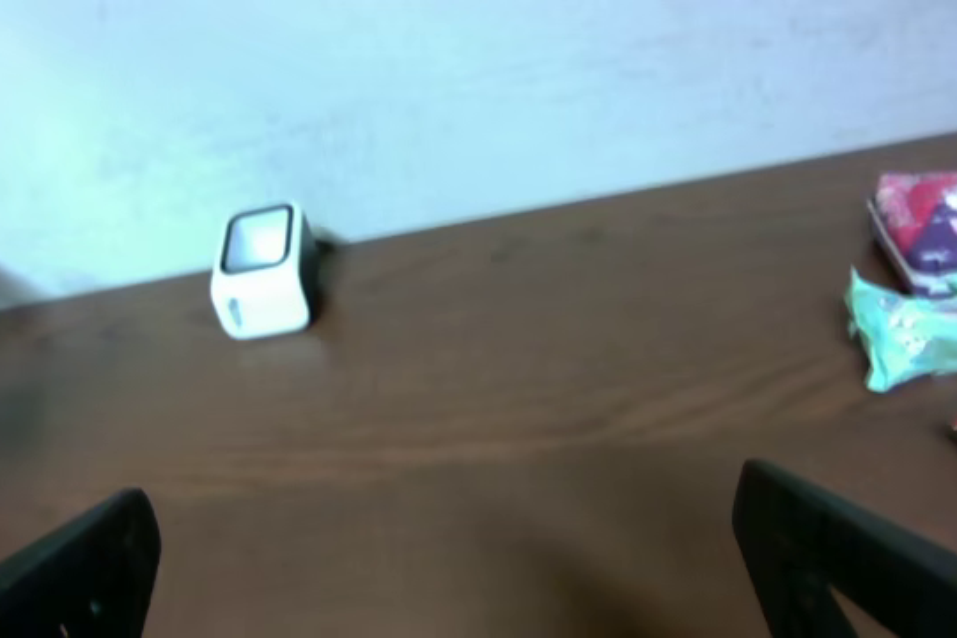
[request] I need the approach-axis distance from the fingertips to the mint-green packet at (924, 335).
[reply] 9.4 in.
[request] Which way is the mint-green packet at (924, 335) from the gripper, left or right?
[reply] Right.
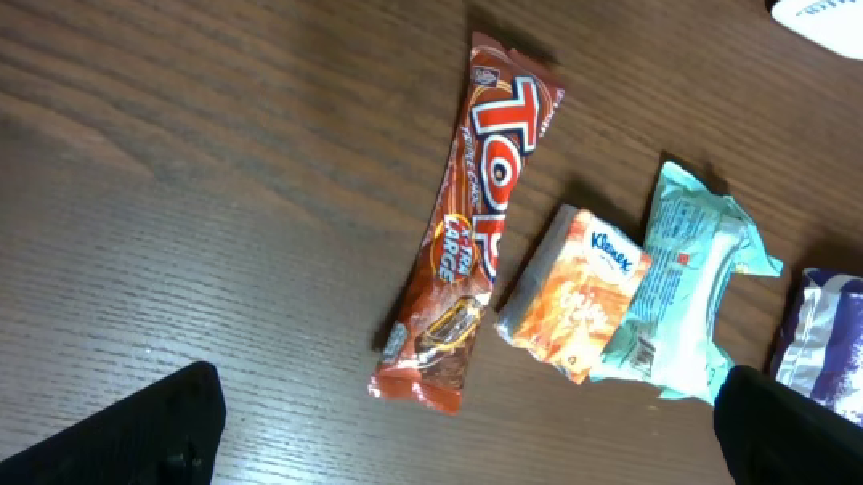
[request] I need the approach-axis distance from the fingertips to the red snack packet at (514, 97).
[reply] 6.1 in.
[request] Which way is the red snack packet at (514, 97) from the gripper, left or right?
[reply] Right.
